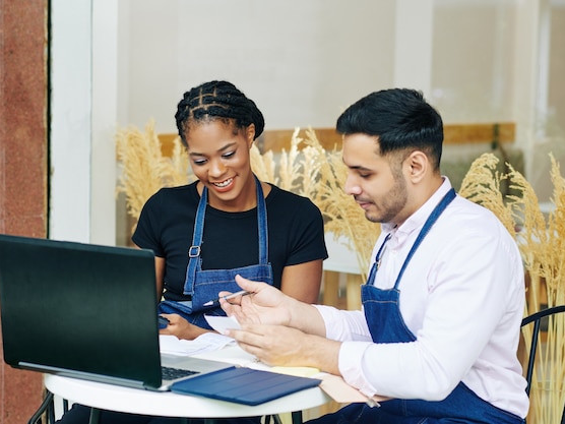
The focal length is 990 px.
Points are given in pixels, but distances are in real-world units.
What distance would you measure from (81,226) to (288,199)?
4.85ft

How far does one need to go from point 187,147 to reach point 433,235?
984 mm

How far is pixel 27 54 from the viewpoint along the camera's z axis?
13.1ft

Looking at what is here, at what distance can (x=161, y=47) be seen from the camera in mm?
4232

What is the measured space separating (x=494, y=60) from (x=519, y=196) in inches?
19.9

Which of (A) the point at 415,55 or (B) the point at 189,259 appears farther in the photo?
(A) the point at 415,55

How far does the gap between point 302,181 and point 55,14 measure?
125 cm

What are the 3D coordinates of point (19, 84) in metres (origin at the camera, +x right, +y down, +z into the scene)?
(-1.06, -0.51, 3.97)

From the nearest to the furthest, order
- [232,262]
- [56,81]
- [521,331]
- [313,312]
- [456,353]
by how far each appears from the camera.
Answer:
[456,353]
[313,312]
[232,262]
[521,331]
[56,81]

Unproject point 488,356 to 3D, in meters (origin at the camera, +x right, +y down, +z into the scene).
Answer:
(0.46, 0.32, 2.21)

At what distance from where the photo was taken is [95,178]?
14.1 ft

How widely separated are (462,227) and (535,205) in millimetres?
1273

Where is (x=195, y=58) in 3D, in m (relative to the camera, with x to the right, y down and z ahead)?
(-0.37, -0.65, 4.17)

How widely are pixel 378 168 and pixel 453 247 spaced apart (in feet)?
0.89

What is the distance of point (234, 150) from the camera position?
9.56 feet

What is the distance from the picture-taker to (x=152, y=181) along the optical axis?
4251 millimetres

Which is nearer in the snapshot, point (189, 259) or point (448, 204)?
point (448, 204)

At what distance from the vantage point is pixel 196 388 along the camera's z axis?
6.58 feet

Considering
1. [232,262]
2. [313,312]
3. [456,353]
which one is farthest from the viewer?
[232,262]

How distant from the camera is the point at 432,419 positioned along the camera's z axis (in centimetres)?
220

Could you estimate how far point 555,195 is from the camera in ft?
10.9

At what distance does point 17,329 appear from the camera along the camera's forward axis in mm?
2128

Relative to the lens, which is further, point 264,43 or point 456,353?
point 264,43
